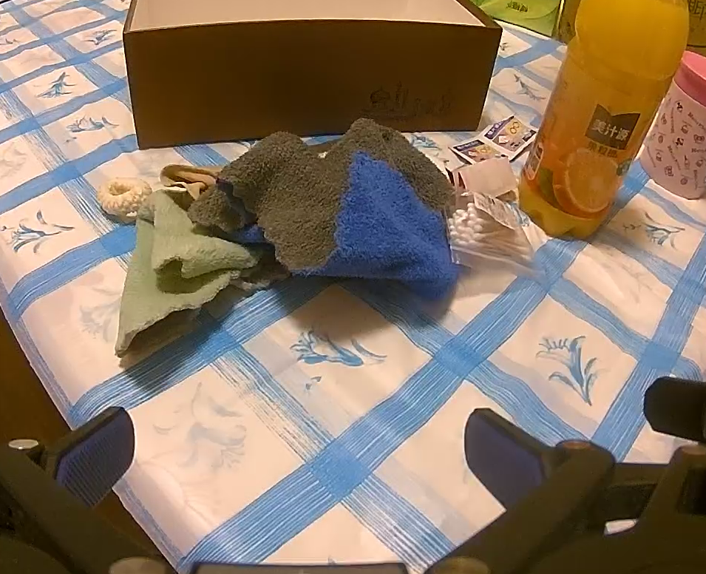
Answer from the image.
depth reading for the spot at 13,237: 378 millimeters
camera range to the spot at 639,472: 85 millimeters
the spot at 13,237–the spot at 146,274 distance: 140 millimeters
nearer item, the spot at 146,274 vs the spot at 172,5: the spot at 146,274
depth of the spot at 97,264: 370 millimeters
